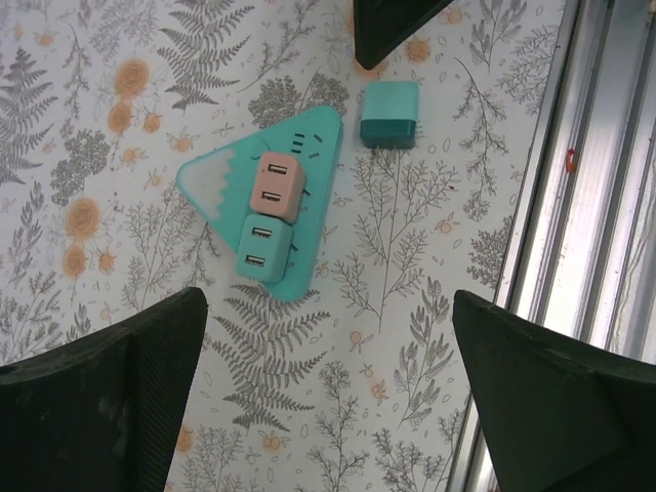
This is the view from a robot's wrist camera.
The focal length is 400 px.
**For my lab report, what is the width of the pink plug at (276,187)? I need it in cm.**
~3.4cm

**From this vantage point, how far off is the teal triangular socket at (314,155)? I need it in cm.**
~30.1cm

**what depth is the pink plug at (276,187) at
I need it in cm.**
~25.5cm

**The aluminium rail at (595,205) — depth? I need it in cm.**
~27.8cm

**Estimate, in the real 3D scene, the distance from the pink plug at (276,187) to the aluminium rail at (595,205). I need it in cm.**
~22.1cm

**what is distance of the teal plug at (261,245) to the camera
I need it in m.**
~0.252m

